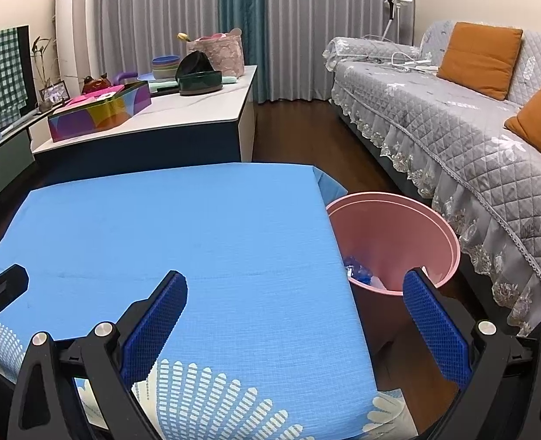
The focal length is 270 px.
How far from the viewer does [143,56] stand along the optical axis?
6.080 feet

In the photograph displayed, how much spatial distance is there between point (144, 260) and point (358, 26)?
2.40 m

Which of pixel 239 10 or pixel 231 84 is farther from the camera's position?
pixel 239 10

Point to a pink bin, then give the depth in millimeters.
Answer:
(399,236), 505 millimeters

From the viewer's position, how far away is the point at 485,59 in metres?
0.78

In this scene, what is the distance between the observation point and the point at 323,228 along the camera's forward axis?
1.219ft

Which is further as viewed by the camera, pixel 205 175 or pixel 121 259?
pixel 205 175

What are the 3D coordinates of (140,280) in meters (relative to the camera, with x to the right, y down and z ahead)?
(-0.168, 0.079, 0.310)

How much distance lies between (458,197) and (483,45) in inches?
39.43

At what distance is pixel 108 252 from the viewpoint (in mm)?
349

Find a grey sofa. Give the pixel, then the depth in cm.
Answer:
(490, 132), 41.6 cm

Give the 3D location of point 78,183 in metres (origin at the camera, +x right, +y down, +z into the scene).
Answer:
(-0.478, -0.077, 0.531)

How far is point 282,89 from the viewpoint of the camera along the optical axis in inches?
84.01

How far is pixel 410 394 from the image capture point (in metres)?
0.41

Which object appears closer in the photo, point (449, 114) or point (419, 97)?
point (449, 114)

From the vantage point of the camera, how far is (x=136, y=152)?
0.51 metres

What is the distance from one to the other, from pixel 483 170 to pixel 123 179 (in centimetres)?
77.9

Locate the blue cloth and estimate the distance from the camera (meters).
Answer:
[172, 236], 0.374 meters

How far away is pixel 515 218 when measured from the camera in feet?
1.13

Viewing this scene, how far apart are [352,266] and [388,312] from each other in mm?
202
